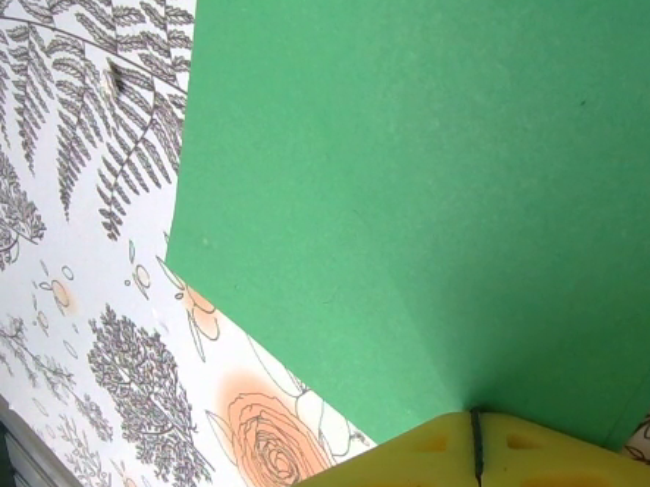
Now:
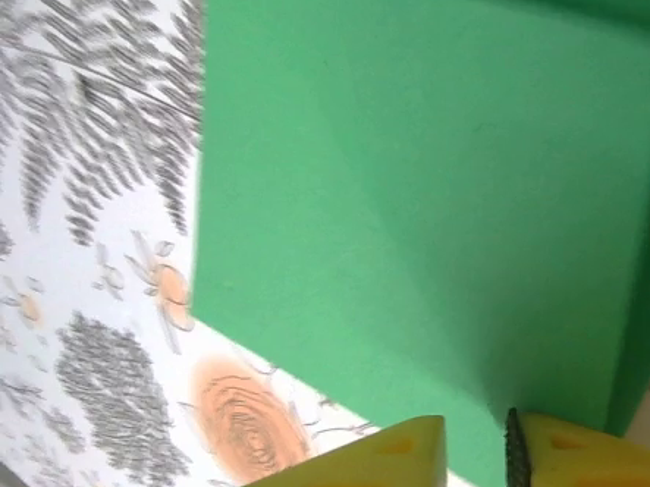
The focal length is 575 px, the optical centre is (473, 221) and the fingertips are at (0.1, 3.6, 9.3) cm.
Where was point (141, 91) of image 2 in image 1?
[171, 84]
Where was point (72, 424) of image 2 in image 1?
[101, 413]
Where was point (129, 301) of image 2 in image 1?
[156, 301]
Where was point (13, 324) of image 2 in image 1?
[48, 308]
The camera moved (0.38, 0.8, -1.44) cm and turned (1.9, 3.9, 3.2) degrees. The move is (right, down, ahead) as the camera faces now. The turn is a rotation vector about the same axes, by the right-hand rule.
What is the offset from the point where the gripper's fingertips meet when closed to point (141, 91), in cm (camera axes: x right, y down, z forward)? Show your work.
Same point in image 1: (171, 84)
Lens distortion: small
Without the rotation = (171, 84) rotated by (-1.9, -3.9, -3.2) degrees = (114, 118)
Disparity in x = 114 - 141 = -27 px
Pixels from centre = 114 - 473 = -359 px
Depth = (focal length * move right - pixels from centre * move ahead) / disparity = (575 * 0.38 - (-359) * (-1.44)) / (-27) = (218.5 - 516.96) / (-27) = -298.46 / (-27) = 11.1 cm
Right of the camera = (x - centre x) * depth / focal length = (141 - 473) * 11.1 / 575 = -6.4 cm
Down from the camera = (y - centre y) * depth / focal length = (91 - 221) * 11.1 / 575 = -2.5 cm
From the fingertips = (right, down, depth) - fingertips = (-6.4, -2.5, 11.1) - (0.1, 3.6, 9.3) = (-6.5, -6.1, 1.8) cm
Would closing now pinch that exact spot? no
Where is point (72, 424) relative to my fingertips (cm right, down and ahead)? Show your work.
Same point in image 1: (101, 413)
Lens distortion: small
Without the rotation = (101, 413) rotated by (-1.9, -3.9, -3.2) degrees = (50, 467)
Disparity in y = 467 - 424 = 43 px
Pixels from centre = 467 - 221 = 246 px
Depth = (focal length * move down - pixels from centre * move ahead) / disparity = (575 * 0.8 - 246 * (-1.44)) / 43 = (460 - (-354.24)) / 43 = 814.24 / 43 = 18.9 cm
Right of the camera ≈ -13.4 cm
Down from the camera ≈ 6.8 cm
From the fingertips = (right, down, depth) - fingertips = (-13.4, 6.8, 18.9) - (0.1, 3.6, 9.3) = (-13.5, 3.2, 9.6) cm
Would closing now pinch that exact spot? no
